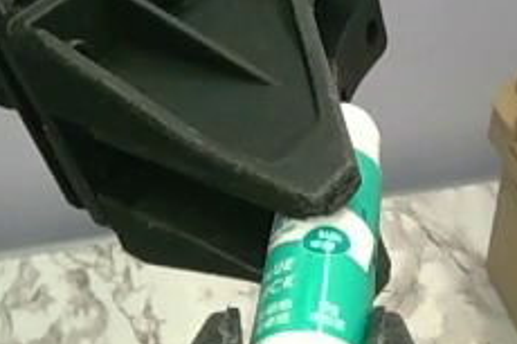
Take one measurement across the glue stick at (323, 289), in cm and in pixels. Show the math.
Real size ≈ 1.9 cm
Edge pixels: (263, 286), (375, 293)
Size in the image = √((375 − 263)² + (293 − 286)²) = 112 px
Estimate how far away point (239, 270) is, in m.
0.187
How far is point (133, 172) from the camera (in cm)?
19.8
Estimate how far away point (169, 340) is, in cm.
70.4
